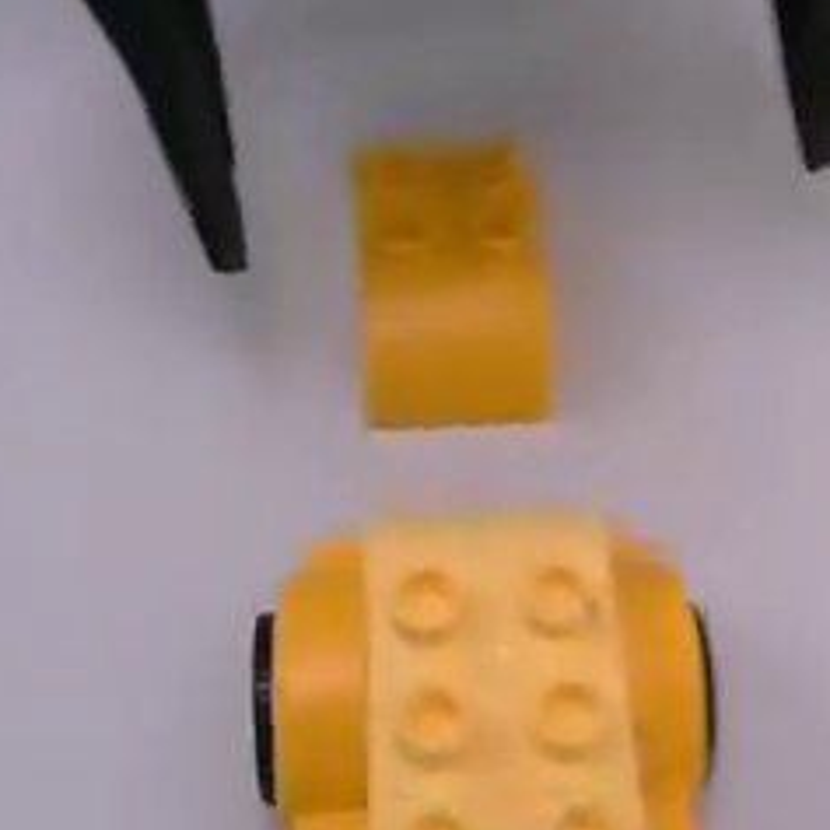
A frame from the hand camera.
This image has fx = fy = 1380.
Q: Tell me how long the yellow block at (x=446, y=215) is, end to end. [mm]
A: Around 49 millimeters.
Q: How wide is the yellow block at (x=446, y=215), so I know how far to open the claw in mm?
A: Around 30 millimeters.
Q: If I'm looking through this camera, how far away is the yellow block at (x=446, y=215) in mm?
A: Around 235 millimeters.
